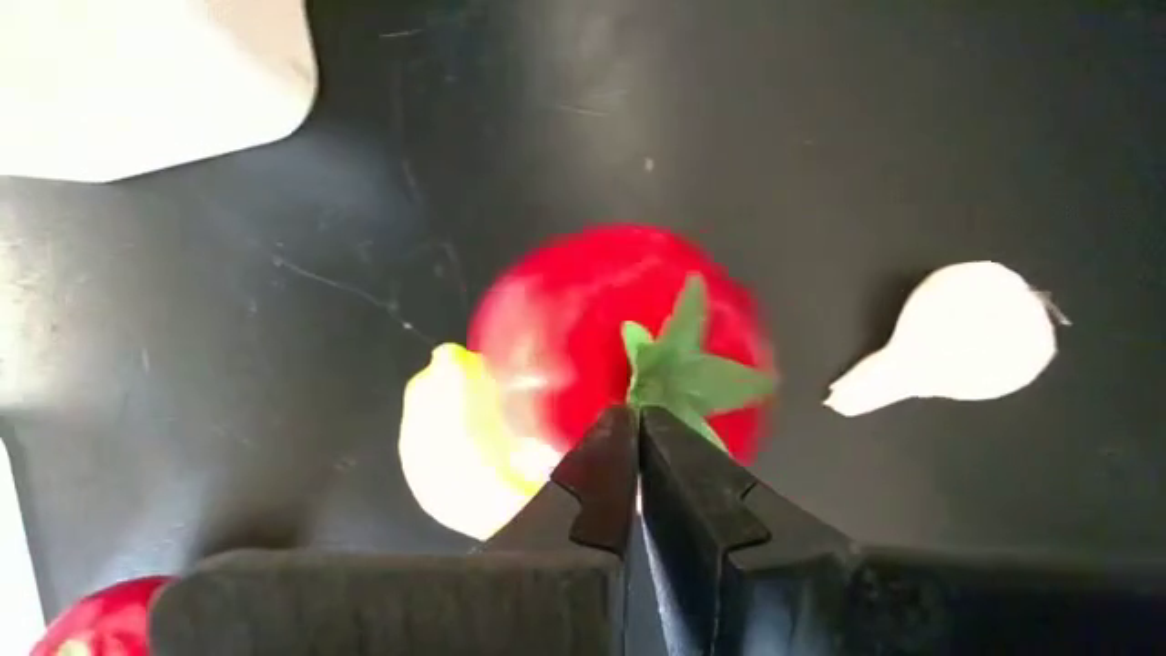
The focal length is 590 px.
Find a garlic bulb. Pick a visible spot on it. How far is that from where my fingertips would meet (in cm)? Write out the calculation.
Where the fingertips would meet: pixel (641, 436), depth: about 11.0 cm
Garlic bulb: pixel (970, 348), depth: about 18.4 cm
Ahead = object depth - fingertip depth = 18.4 - 11.0 = 7.4 cm
Right of the fingertips: about 11.0 cm
Down from the fingertips: about -1.4 cm
Total distance = sqrt(ahead^2 + right^2 + down^2) = sqrt(7.4^2 + 11.0^2 + (-1.4)^2) = 13.3 cm
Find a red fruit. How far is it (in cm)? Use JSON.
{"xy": [602, 279], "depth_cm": 12.4}
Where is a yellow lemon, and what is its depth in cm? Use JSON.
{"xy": [476, 467], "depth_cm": 19.2}
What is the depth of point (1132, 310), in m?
0.21
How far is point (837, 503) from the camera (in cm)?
22.6
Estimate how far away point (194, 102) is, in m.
0.19
